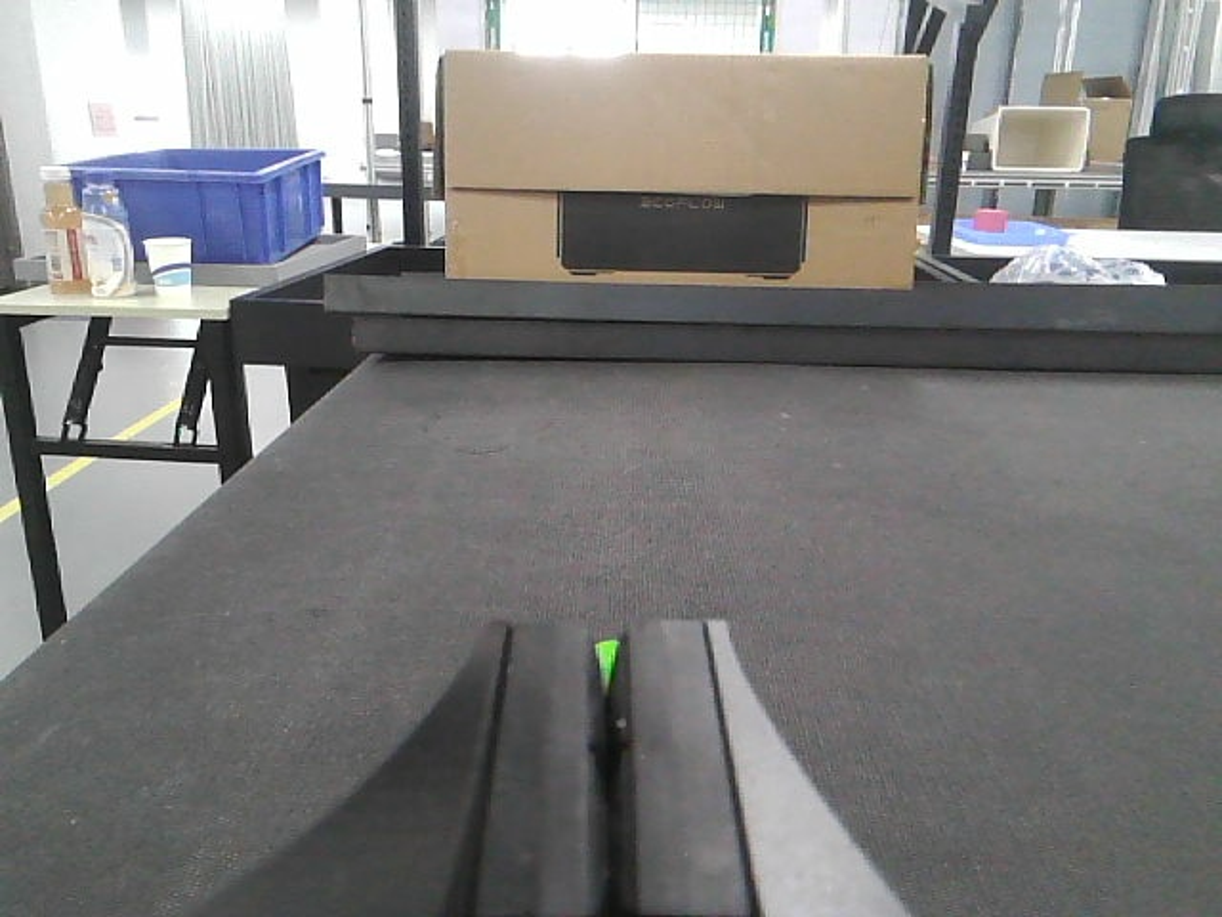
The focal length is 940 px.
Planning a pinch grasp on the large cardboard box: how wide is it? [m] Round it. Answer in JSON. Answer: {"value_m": 0.2}
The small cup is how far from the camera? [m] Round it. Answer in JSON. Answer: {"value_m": 1.7}
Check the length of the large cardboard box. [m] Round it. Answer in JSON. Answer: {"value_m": 0.5}
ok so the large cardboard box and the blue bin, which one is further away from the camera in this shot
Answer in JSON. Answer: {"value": "blue bin"}
